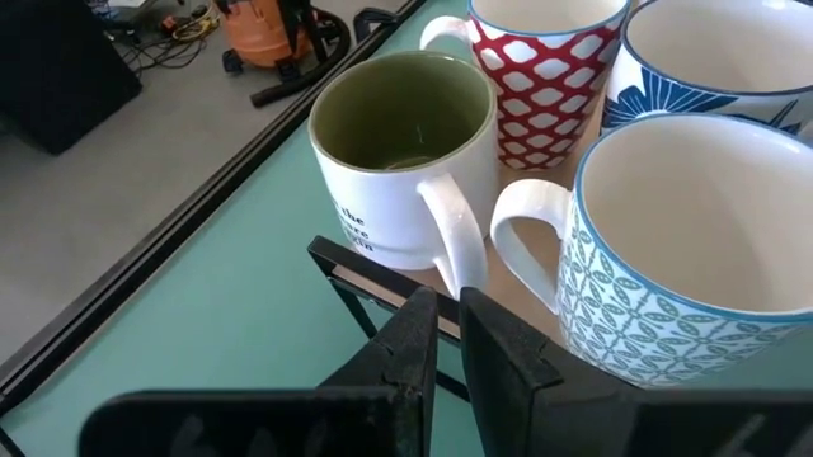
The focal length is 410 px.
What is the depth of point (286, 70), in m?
2.10
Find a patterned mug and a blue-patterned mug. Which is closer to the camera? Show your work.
Patterned mug: pixel (543, 43), depth ≈ 19.3 cm
Blue-patterned mug: pixel (681, 221), depth ≈ 16.6 cm
Compare the depths: 16.6 < 19.3
Closer to the camera: blue-patterned mug
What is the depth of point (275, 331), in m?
0.40
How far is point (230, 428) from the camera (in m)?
0.04
